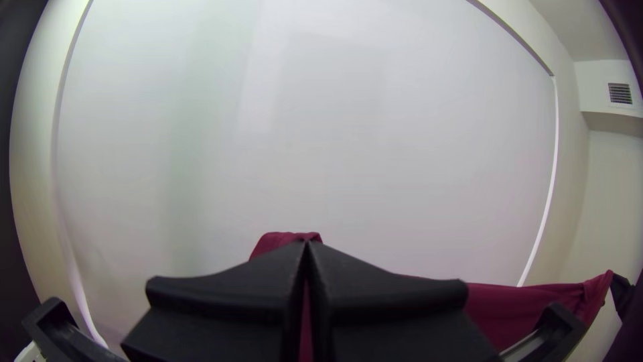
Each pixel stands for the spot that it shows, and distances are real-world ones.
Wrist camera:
distance between pixel 378,62 and pixel 366,72	45 millimeters
pixel 189,182 camera distance	478 millimeters
pixel 296,181 camera distance	505 millimeters
depth reading for pixel 378,62	468 millimeters
viewer distance to pixel 143,143	444 millimeters
lens-to-pixel 267,82 distance	457 millimeters
